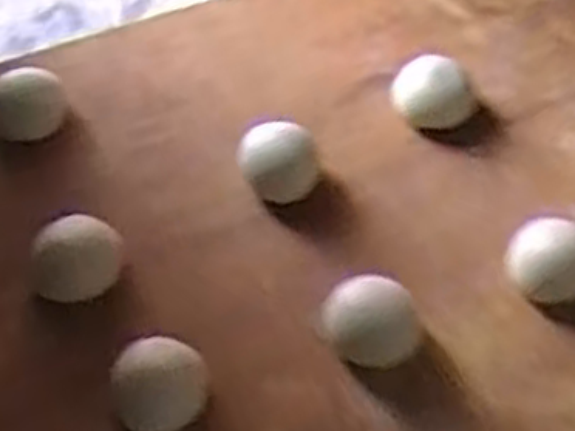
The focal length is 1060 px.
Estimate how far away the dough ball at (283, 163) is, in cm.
56.1
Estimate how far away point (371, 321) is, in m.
0.486
